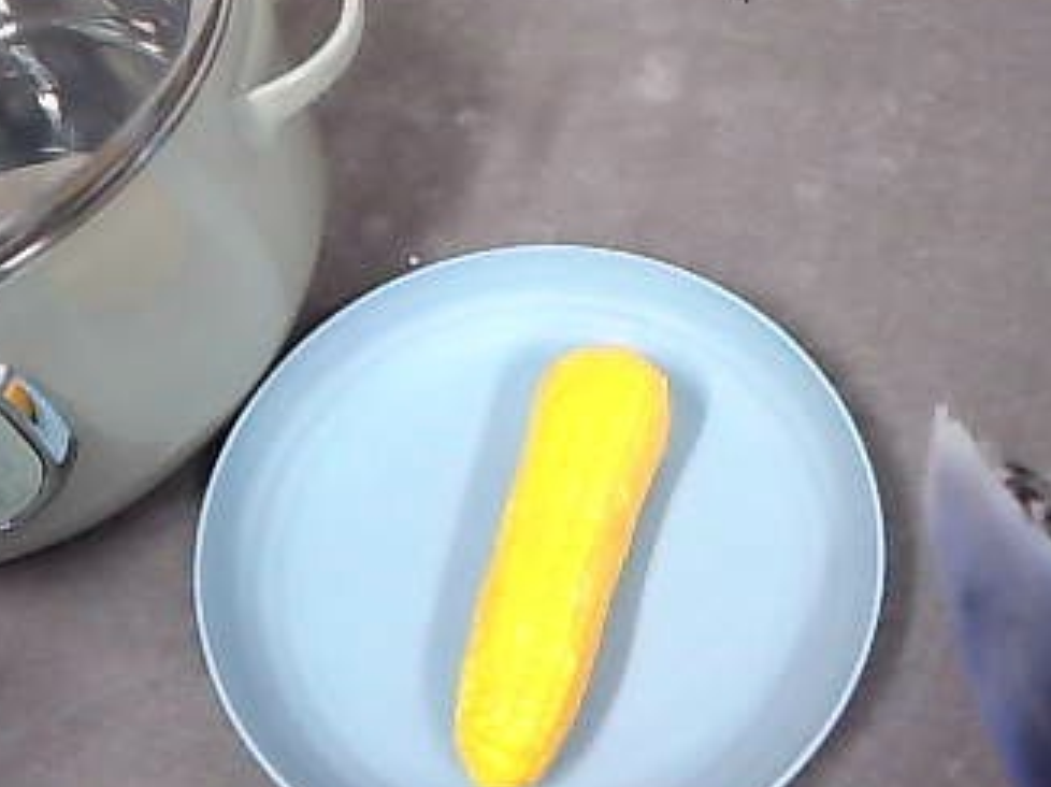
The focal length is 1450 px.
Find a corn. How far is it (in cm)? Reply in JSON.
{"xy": [565, 562], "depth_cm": 39.8}
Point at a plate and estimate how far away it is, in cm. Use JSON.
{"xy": [346, 630], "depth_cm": 43.1}
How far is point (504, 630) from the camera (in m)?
0.389
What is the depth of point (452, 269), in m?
0.485
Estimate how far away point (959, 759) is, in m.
0.386
